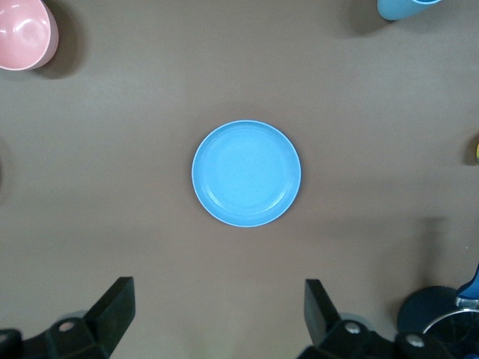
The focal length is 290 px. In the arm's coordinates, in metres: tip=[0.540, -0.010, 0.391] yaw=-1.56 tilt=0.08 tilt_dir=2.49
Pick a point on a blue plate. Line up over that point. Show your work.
Blue plate: pixel (246, 174)
Spot straight below the gripper: (243, 176)
Error right in the image ≈ 0.006 m
Error up in the image ≈ 0.003 m
Image right, in the arm's axes = (cos(yaw), sin(yaw)) = (cos(-1.56), sin(-1.56)) = (0.011, -1.000)
Image up, in the arm's axes = (-sin(yaw), cos(yaw)) = (1.000, 0.011)
Move = error right × image right + error up × image up = 0.006 × (0.011, -1.000) + 0.003 × (1.000, 0.011) = (0.003, -0.006) m
New position = tip + move = (0.540, -0.010) + (0.003, -0.006) = (0.543, -0.016) m
Length of the move = √(0.003² + (-0.006)²) = 0.007 m
Already lined up (within 0.02 m)? 0.007 < 0.02, so yes
